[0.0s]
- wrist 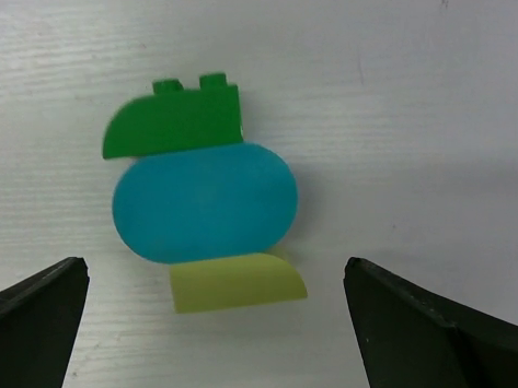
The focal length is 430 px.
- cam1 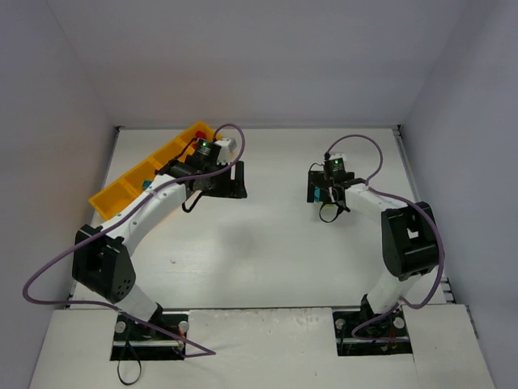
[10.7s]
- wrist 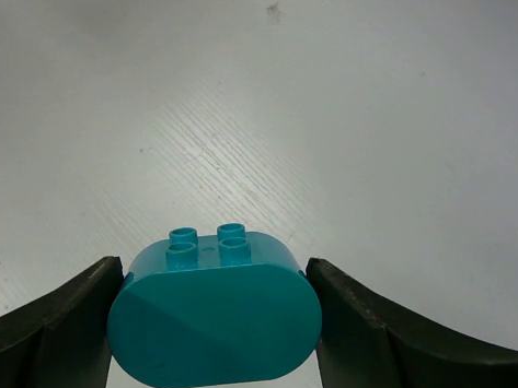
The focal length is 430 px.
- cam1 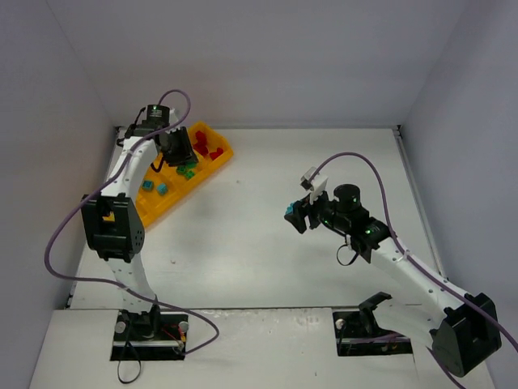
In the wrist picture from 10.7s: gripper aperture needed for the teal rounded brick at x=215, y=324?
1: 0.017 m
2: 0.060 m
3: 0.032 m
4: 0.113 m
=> 2
